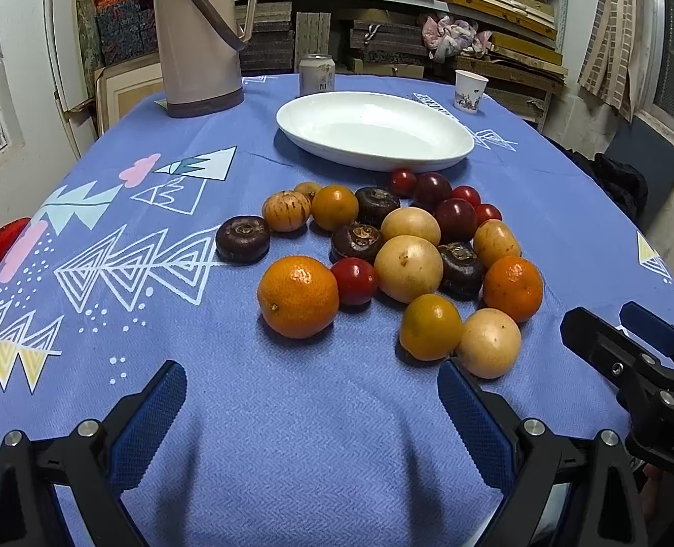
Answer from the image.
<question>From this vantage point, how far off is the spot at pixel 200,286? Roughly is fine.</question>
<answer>approx. 21cm</answer>
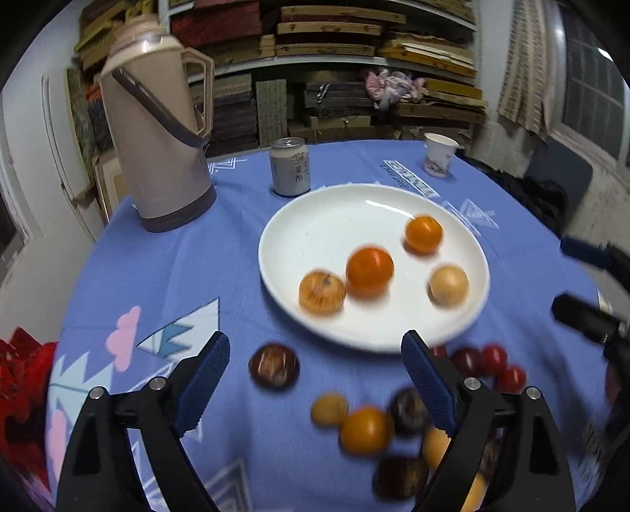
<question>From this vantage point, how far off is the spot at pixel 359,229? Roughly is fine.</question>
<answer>approx. 31cm</answer>
